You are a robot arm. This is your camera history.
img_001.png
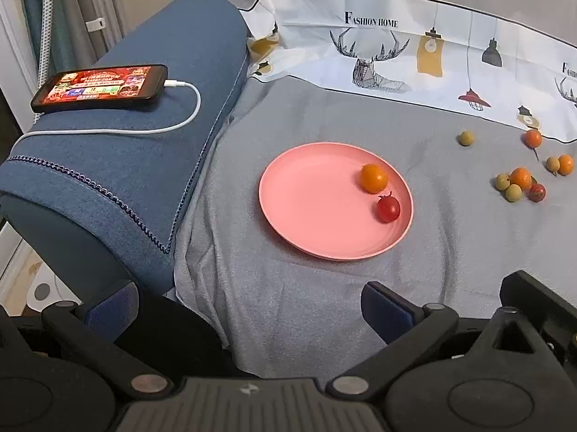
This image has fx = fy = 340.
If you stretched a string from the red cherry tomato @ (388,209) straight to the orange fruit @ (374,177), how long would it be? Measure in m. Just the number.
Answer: 0.052
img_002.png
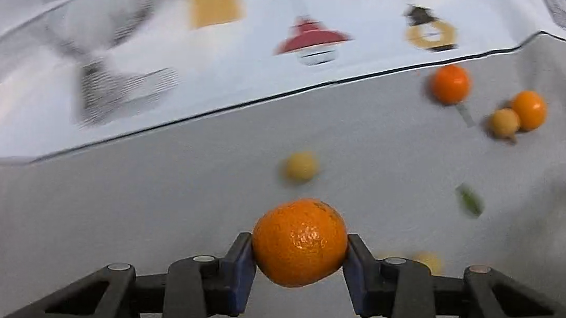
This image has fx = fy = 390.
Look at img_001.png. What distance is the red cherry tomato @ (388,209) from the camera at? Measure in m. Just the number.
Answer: 0.409
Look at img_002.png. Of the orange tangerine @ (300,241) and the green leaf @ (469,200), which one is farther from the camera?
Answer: green leaf
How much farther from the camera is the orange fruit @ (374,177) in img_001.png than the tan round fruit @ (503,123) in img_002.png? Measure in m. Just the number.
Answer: 0.105
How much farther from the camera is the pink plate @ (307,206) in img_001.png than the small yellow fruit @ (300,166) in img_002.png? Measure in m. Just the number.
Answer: 0.121
